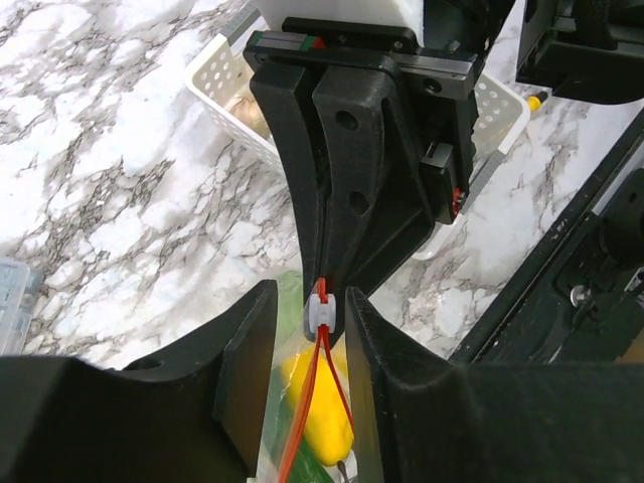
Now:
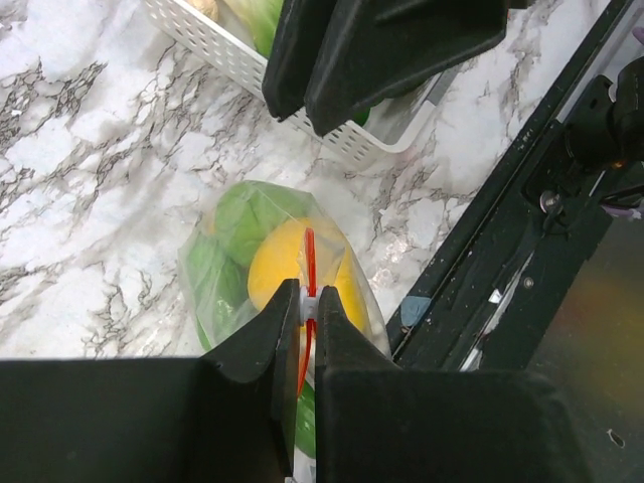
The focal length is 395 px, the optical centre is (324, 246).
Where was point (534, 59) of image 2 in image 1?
[571, 152]
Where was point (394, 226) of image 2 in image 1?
[422, 315]
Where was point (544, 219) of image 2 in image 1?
[575, 314]
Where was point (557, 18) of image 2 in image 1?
[597, 111]
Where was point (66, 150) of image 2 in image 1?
[136, 235]
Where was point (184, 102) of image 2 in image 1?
[237, 194]
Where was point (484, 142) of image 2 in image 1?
[516, 234]
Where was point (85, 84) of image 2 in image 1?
[155, 178]
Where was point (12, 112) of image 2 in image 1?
[97, 202]
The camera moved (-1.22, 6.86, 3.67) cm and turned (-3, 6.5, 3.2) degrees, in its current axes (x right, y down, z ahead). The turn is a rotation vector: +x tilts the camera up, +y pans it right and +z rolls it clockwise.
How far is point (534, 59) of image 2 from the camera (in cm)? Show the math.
Match in image 1: (571, 152)
Lens distortion: small
Corrected for the turn = (571, 152) rotated by (3, -6.5, -3.2) degrees = (510, 124)
Parallax in y = 124 - 59 = 65 px
Pixels from centre = 124 - 246 = -122 px
Depth = (focal length × move down - pixels from centre × move ahead) / parallax = (395 × 6.86 - (-122) × 3.67) / 65 = (2709.7 - (-447.74)) / 65 = 3157.44 / 65 = 48.6 cm
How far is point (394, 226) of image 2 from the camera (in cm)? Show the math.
Match in image 1: (422, 315)
Lens distortion: small
Corrected for the turn = (422, 315) rotated by (3, -6.5, -3.2) degrees = (378, 288)
Parallax in y = 288 - 226 = 62 px
Pixels from centre = 288 - 246 = 42 px
Depth = (focal length × move down - pixels from centre × move ahead) / parallax = (395 × 6.86 - 42 × 3.67) / 62 = (2709.7 - 154.14) / 62 = 2555.56 / 62 = 41.2 cm
